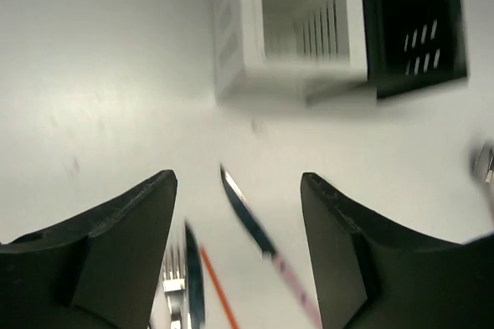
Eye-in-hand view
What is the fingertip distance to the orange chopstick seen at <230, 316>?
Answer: The fingertips are 271 millimetres from the orange chopstick seen at <230, 316>.
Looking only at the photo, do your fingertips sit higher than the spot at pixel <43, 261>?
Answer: Yes.
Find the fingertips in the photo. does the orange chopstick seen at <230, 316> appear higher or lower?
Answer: The orange chopstick seen at <230, 316> is lower in the photo.
